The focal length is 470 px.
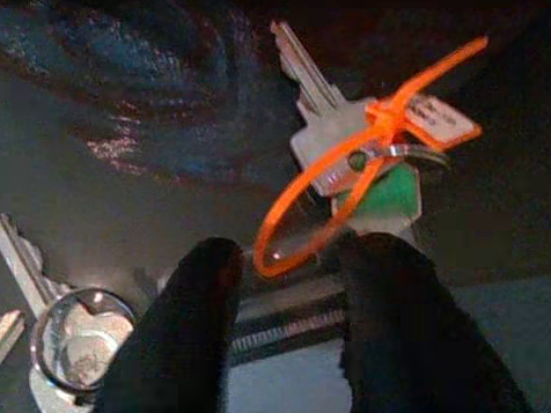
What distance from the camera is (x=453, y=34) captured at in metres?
0.13

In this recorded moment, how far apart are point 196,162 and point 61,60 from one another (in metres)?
0.05

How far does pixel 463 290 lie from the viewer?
0.11 meters

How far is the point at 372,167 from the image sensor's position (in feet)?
0.35

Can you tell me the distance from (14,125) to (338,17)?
0.09 meters

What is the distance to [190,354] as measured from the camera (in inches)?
2.56

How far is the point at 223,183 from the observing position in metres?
0.12

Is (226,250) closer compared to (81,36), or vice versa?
(226,250)

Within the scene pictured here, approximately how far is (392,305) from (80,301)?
69 millimetres

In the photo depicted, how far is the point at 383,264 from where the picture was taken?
9.0 cm

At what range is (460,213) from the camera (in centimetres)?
11.7

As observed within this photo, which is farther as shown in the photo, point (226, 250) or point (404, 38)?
point (404, 38)

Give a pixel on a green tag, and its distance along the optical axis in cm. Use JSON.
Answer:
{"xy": [387, 194], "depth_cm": 11.0}

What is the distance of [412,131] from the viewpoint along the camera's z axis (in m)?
0.11

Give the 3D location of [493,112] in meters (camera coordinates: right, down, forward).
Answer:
(0.056, -0.024, 0.123)

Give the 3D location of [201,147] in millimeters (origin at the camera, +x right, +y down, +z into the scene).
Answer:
(-19, -15, 119)

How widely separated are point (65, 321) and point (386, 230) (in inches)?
2.97
